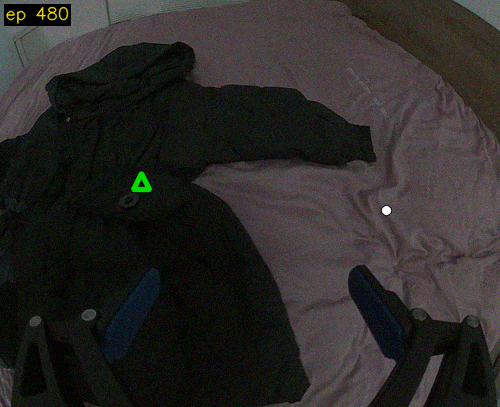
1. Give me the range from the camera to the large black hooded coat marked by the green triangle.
31.2 centimetres.
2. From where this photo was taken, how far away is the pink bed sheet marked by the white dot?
36.5 centimetres.
